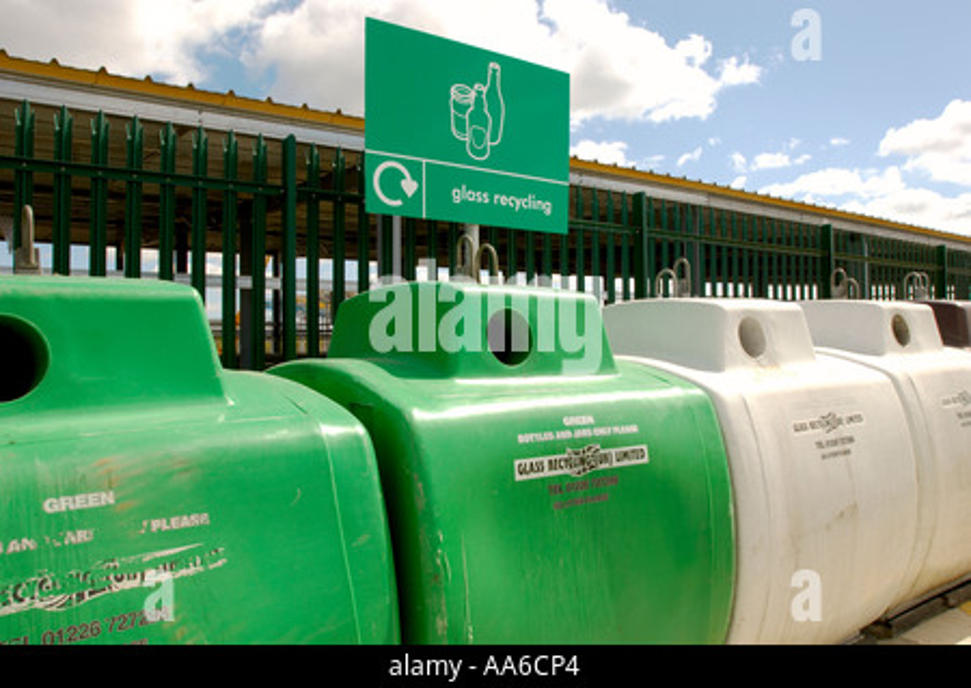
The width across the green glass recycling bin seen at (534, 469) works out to 1.10 m.
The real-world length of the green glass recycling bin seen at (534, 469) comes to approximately 1.59 m.
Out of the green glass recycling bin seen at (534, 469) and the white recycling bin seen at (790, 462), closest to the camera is the green glass recycling bin.
